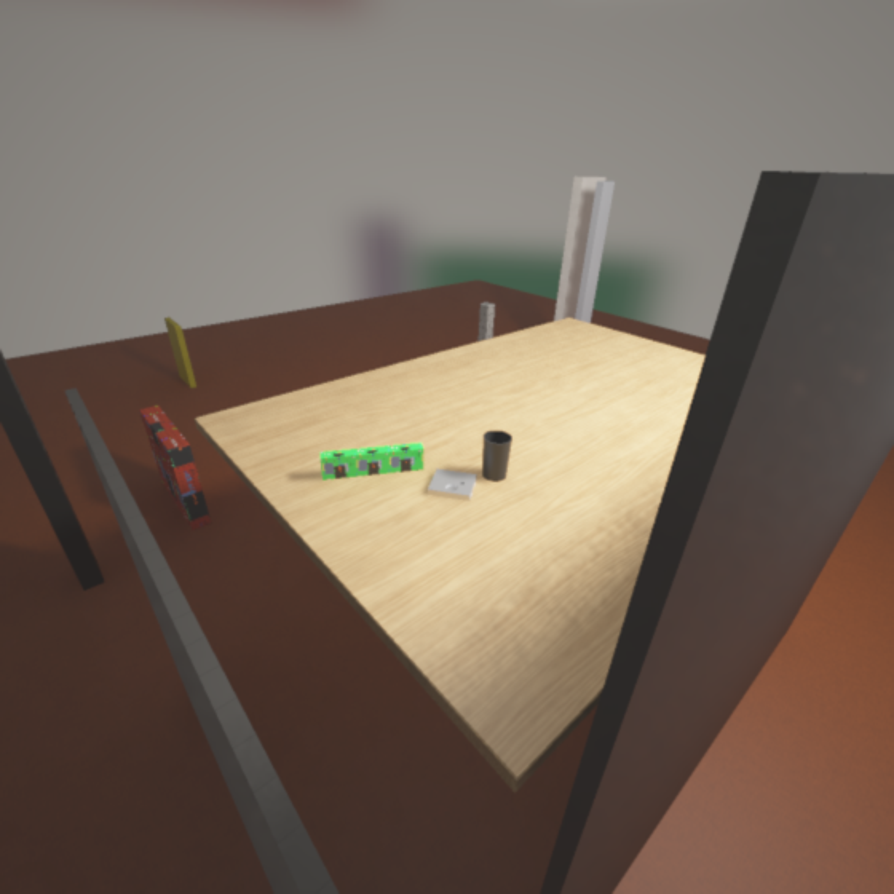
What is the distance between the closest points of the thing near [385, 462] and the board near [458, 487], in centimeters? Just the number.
3.0
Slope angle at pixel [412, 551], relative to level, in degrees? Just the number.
0
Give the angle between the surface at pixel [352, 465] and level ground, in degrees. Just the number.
90
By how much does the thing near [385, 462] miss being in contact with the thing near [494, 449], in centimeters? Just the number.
12.0
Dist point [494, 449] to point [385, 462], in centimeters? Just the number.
22.5
